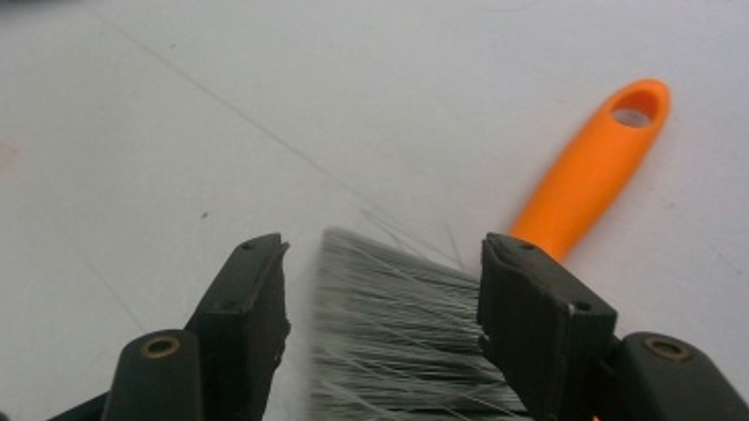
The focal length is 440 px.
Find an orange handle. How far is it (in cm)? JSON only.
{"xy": [593, 167], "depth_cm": 16.5}
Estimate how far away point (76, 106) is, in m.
0.225
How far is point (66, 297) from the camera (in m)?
0.165
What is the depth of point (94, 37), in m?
0.257
